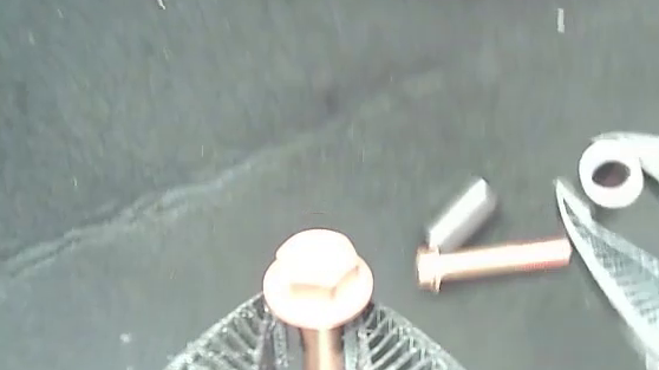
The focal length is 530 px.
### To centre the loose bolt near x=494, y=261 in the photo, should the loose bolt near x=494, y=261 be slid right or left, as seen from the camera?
left

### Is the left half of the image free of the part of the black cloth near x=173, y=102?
no

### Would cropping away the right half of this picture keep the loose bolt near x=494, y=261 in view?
no

